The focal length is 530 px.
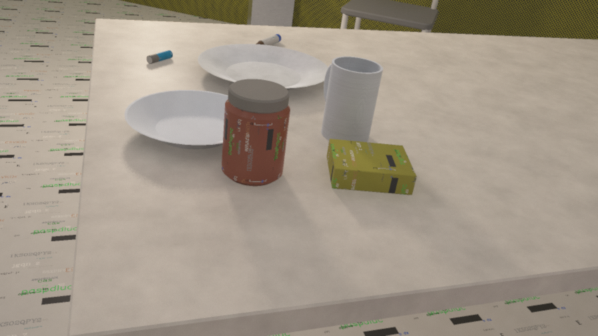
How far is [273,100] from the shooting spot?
1.783 ft

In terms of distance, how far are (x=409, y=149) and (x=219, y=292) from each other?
0.38m

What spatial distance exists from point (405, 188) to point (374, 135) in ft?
0.52

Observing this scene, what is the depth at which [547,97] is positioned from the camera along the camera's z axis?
3.273 feet

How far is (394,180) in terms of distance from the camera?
603mm

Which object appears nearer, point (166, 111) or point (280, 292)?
point (280, 292)

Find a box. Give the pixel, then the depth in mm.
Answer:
[370, 167], 606 mm

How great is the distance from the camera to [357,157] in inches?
24.57

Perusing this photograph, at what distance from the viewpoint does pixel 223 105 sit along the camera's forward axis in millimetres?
741

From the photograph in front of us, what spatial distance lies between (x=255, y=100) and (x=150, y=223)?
16.0 centimetres

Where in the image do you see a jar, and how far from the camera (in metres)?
(255, 131), 0.551 metres

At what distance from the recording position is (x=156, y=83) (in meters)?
0.82

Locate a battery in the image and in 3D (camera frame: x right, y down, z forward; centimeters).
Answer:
(159, 57), at (-23.8, -19.0, 90.1)

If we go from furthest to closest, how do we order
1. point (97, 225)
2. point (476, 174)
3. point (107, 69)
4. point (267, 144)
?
point (107, 69) → point (476, 174) → point (267, 144) → point (97, 225)

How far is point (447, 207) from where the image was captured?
0.60 m

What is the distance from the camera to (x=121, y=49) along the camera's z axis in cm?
94.4

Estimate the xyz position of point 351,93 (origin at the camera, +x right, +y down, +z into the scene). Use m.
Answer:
(0.067, -0.096, 0.674)

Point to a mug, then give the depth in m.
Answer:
(350, 98), 0.678 m

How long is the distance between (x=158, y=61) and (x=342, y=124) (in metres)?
0.38

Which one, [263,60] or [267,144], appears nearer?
[267,144]

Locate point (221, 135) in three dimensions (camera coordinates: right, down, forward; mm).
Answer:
(-100, -42, 682)
